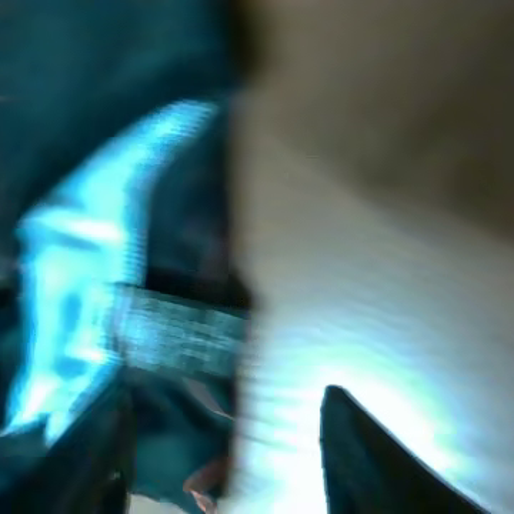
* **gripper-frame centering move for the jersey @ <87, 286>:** 2.4 in to the left / 1.0 in down
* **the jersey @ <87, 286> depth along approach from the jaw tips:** 4.1 in
